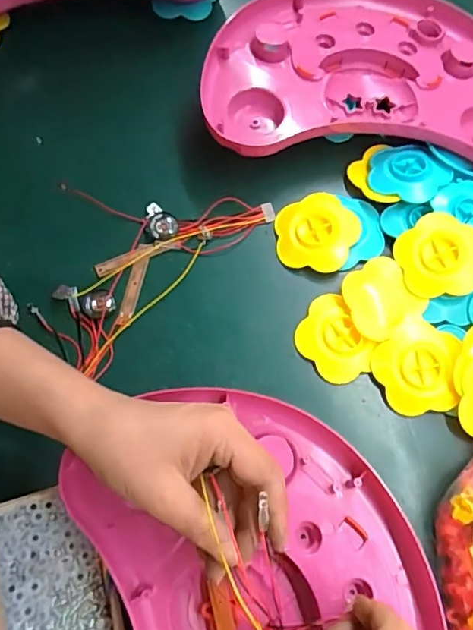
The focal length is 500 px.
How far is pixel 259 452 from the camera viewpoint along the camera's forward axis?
0.294m

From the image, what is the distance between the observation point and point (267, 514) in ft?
0.955

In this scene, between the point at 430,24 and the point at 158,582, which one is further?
the point at 430,24

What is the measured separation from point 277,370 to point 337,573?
16.5cm

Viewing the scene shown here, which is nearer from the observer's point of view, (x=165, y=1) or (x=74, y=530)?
(x=74, y=530)

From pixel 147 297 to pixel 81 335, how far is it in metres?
0.064

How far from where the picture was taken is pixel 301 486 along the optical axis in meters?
0.372

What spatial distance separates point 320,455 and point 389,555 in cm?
8.5

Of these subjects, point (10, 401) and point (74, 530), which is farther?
point (74, 530)

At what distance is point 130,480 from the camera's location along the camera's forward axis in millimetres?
287

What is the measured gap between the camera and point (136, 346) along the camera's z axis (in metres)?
0.440

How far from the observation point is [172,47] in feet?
1.981

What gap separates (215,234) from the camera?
1.557 ft

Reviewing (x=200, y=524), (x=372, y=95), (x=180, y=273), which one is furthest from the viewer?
(x=372, y=95)

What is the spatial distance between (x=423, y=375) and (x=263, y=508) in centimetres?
19.9

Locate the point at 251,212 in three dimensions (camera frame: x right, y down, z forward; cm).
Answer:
(1.6, -9.9, 47.7)

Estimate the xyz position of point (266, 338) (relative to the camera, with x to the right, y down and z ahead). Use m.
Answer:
(0.029, 0.022, 0.453)

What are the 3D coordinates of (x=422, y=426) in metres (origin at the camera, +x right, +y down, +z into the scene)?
(0.161, 0.096, 0.419)

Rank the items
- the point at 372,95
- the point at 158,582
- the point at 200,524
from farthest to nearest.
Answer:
the point at 372,95 → the point at 158,582 → the point at 200,524

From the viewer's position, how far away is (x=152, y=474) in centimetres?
28.6

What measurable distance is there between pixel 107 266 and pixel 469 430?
345mm

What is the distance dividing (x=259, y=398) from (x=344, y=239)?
0.177 m

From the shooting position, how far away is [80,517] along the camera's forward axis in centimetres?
35.4
